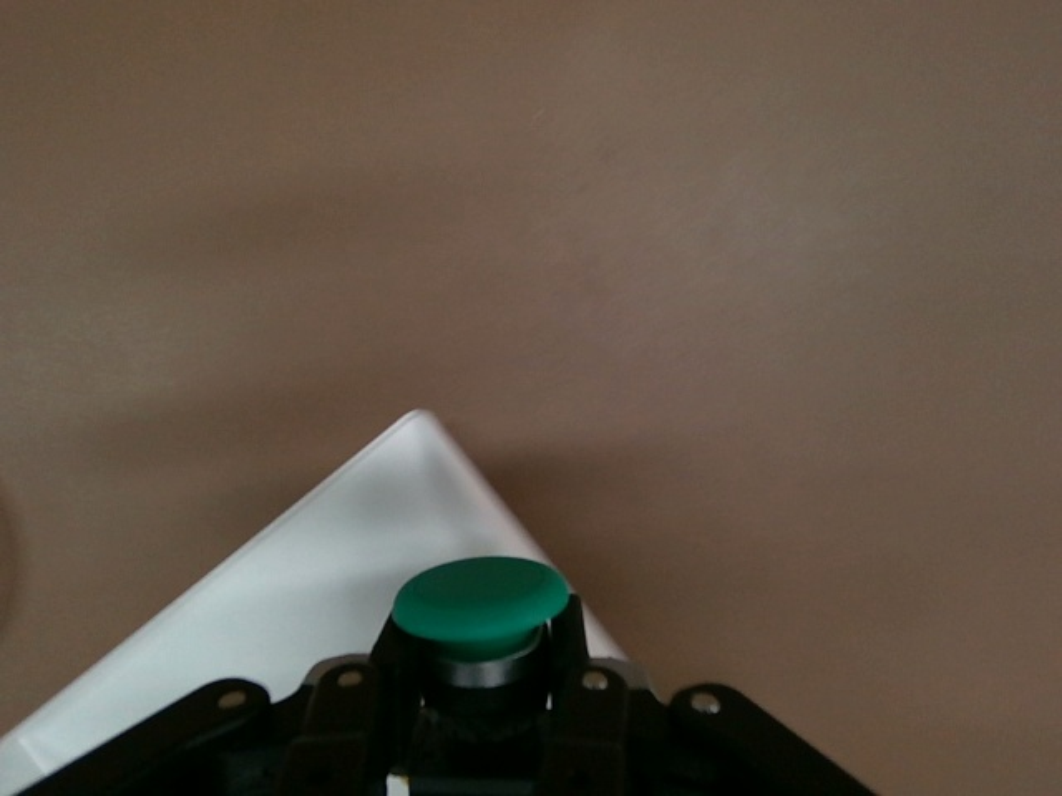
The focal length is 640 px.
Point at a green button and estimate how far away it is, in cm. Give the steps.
Pixel: (477, 606)
Endpoints: (394, 609), (561, 609)
Size in the image = 561 − 394 = 167 px
Physical size ≈ 3.6 cm
Distance = focal length × physical size / size in the image = 640 × 3.6 / 167 = 13.8 cm
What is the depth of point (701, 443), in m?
0.342
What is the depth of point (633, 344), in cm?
34.1
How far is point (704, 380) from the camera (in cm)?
34.0
